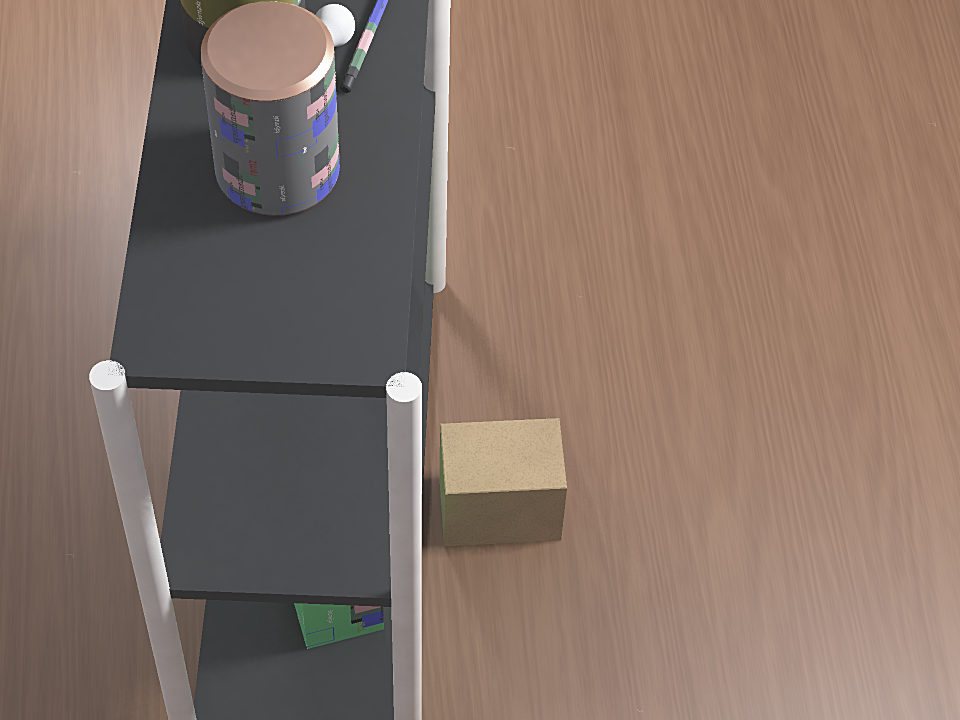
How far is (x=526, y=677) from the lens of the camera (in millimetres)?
1657

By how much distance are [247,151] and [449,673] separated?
592 mm

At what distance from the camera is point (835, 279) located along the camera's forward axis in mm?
1880

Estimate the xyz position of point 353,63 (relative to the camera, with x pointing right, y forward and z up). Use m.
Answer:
(-0.078, 1.311, 0.183)

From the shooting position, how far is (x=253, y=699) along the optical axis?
1.628 metres

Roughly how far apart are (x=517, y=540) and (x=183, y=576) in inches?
15.37

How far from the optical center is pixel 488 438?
66.13 inches

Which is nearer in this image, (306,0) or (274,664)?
(306,0)

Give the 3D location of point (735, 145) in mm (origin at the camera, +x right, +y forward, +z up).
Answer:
(236, 1964, 198)

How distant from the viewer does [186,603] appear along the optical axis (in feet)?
5.532

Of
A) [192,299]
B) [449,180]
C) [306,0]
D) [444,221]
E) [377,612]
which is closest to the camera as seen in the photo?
[192,299]

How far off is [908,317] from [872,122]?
222 millimetres

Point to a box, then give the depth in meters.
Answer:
(502, 482), 1.657 meters

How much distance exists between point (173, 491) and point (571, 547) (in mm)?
405

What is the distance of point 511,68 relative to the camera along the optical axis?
201.0 centimetres

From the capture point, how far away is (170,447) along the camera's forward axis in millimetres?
1767

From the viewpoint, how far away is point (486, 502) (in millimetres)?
1666
